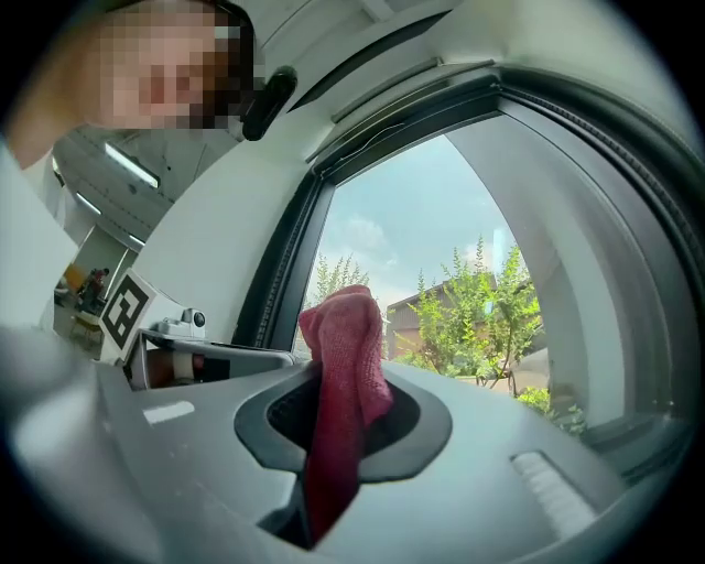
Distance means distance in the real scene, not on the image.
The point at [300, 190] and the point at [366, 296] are 22.0 in apart.
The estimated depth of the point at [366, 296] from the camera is 3.9 in.
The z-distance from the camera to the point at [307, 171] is 22.8 in.
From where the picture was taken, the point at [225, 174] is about 12.8 in away.
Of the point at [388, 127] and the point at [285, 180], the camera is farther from the point at [285, 180].
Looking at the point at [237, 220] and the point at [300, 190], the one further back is the point at [300, 190].
